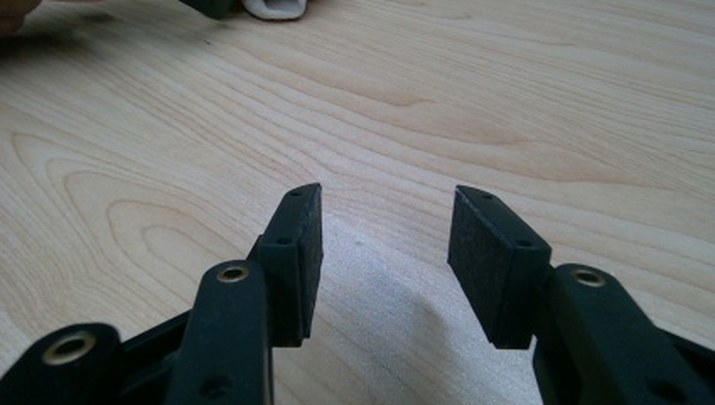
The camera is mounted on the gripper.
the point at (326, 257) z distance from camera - 0.130 meters
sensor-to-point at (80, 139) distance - 0.169 meters
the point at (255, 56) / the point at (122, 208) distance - 0.114 meters
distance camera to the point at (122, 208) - 0.144 meters
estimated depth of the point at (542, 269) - 0.070 meters
